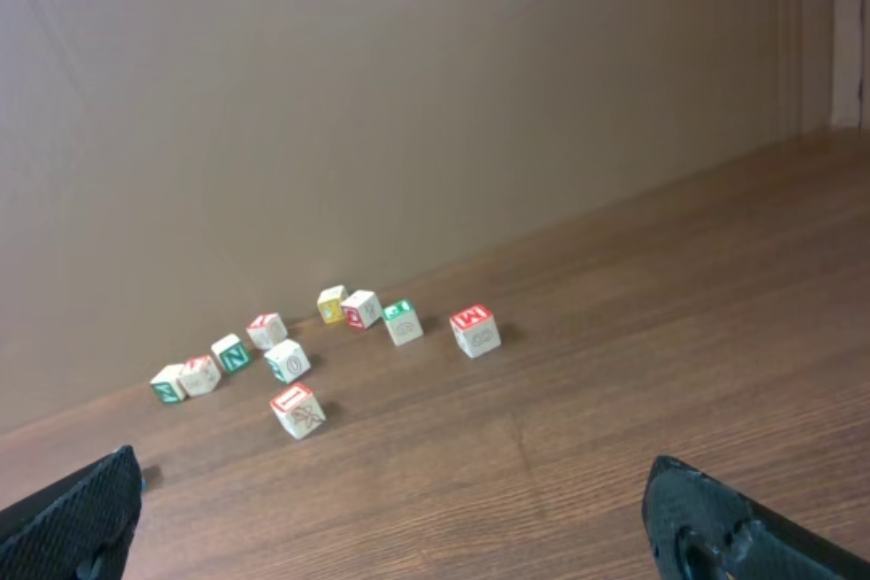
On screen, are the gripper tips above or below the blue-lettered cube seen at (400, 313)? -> below
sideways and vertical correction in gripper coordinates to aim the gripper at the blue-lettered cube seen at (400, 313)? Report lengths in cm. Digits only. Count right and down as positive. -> (0.4, 16.3)
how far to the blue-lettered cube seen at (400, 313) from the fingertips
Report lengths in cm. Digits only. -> 41.5
